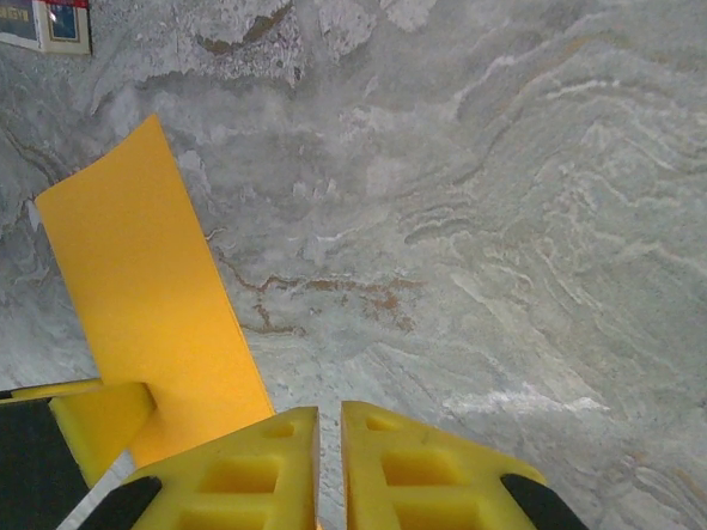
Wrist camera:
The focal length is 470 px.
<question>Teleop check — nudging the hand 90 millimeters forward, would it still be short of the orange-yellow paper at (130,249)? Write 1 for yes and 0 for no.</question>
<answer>1</answer>
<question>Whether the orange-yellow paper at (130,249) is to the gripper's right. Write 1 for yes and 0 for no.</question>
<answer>0</answer>
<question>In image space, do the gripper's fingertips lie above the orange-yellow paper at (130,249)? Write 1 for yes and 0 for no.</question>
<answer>0</answer>
